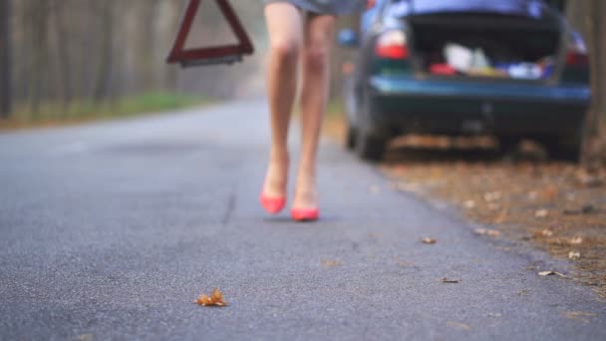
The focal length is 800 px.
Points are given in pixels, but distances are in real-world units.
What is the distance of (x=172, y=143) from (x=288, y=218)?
7.58 meters

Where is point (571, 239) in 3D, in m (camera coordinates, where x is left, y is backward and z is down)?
(-1.21, -3.61, 0.31)

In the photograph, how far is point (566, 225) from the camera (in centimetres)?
403

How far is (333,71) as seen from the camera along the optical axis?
30.1 m

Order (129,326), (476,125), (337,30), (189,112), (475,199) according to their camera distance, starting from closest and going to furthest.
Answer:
(129,326) < (475,199) < (476,125) < (337,30) < (189,112)

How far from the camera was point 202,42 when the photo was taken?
483 cm

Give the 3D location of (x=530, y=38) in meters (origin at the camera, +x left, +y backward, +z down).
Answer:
(-2.06, -7.23, -1.20)

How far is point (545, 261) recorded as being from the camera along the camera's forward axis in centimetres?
318

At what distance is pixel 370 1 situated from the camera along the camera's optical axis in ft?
16.4

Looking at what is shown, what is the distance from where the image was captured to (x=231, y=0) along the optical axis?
468cm

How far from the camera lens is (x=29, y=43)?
108ft

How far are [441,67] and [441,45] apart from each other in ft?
2.23

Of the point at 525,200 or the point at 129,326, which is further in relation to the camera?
the point at 525,200

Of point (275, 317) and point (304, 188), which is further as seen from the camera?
point (304, 188)

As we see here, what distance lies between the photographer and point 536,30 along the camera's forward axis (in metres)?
6.96

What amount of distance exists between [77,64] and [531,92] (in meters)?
39.6

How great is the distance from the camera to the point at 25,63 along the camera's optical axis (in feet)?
123

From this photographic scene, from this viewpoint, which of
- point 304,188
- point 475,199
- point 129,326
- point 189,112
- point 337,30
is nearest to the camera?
point 129,326

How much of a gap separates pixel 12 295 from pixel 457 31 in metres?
5.54

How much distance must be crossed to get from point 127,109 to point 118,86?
1635 cm

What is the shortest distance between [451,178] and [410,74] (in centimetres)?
101

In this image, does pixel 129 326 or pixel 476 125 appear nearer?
pixel 129 326

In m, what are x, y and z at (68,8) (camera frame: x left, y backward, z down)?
(8.59, -29.23, -5.93)
